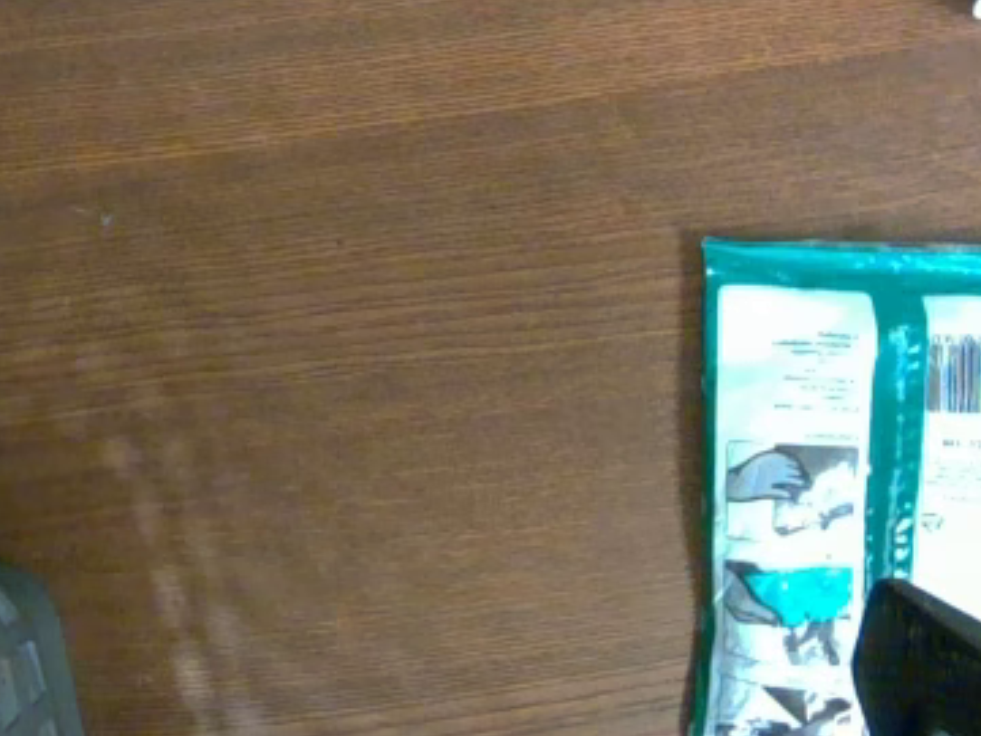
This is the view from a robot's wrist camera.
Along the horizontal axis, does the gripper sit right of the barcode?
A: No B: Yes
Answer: A
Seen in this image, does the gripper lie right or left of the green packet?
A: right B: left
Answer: B
